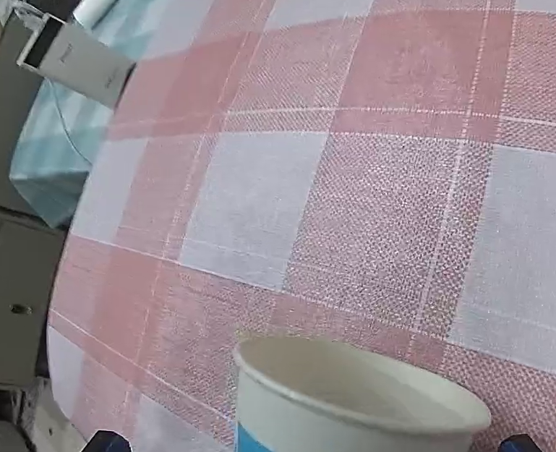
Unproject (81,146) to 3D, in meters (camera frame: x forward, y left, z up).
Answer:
(0.608, 0.289, 0.128)

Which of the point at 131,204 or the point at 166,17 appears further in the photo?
the point at 166,17

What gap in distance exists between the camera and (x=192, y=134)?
10.88 inches

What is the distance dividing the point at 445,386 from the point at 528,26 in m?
0.161

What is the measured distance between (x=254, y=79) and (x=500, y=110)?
0.479 feet

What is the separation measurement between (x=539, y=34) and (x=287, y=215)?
0.480ft

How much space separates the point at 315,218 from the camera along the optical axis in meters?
0.199

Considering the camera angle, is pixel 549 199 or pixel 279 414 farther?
pixel 549 199

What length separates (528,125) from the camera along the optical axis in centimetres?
15.3

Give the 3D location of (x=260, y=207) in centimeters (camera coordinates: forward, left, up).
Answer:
(22.0, 0.9, 0.9)

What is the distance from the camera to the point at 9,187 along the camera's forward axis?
37.19 inches

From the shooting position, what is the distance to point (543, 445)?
11.4 centimetres

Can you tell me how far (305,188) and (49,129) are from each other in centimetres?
71.7

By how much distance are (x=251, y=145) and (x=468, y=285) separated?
0.138 m

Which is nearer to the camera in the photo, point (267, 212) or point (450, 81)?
point (450, 81)

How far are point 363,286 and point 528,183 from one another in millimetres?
77

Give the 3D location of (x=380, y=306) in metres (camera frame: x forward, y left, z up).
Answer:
(0.167, -0.040, -0.031)

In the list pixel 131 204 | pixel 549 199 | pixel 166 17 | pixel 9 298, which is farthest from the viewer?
pixel 9 298

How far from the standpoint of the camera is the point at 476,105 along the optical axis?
16.9 centimetres

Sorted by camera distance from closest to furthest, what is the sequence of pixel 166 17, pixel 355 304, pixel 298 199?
1. pixel 355 304
2. pixel 298 199
3. pixel 166 17

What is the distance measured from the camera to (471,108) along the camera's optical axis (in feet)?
0.556

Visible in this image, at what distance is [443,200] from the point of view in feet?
0.541

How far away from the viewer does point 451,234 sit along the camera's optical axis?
15.9 cm
